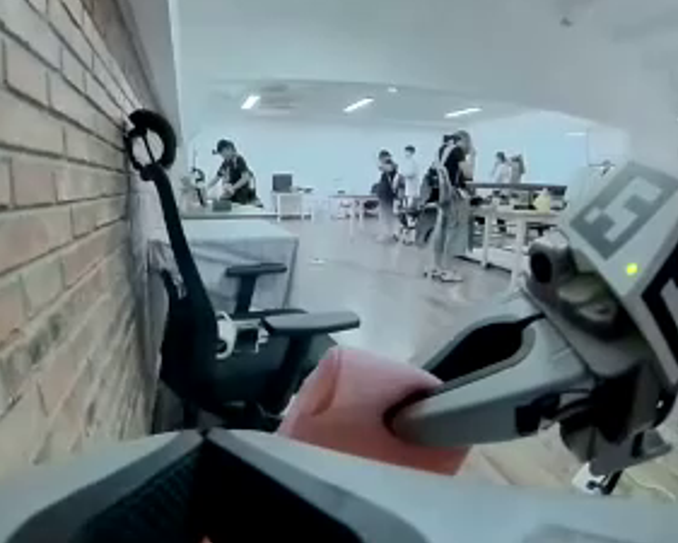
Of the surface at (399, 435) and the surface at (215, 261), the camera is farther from the surface at (215, 261).
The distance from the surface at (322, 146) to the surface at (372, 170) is 78.6 centimeters.
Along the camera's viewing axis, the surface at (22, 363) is 25.3 centimeters out.
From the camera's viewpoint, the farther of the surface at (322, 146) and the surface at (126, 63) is the surface at (322, 146).
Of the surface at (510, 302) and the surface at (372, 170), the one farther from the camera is the surface at (372, 170).
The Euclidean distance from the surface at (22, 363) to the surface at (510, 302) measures 41.5 centimeters.
